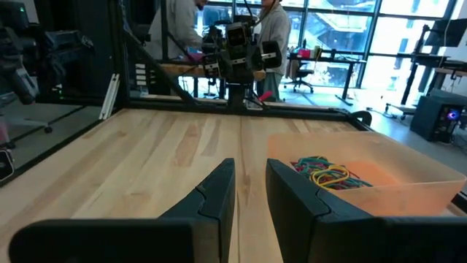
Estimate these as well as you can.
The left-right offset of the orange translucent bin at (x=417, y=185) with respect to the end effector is 234 millimeters to the right.
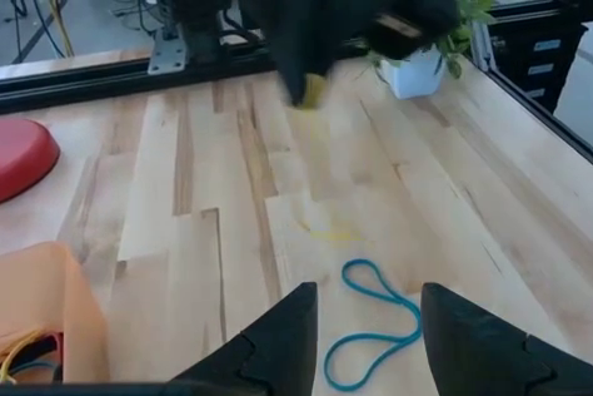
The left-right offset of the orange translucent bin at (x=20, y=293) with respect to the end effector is 221 millimeters to the left.
